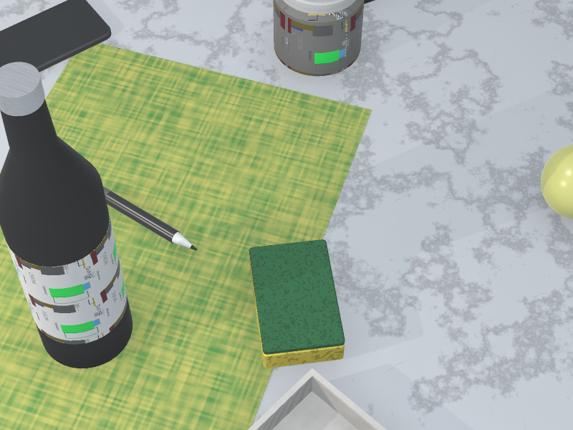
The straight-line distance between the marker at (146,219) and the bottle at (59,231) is 226 mm.
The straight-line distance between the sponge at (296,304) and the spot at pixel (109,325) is 151 mm.
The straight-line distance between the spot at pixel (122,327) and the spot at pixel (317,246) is 177 mm.
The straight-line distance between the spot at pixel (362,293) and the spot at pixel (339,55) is 253 mm.
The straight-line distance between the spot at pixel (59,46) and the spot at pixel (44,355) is 346 mm.
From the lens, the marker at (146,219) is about 977 mm away.
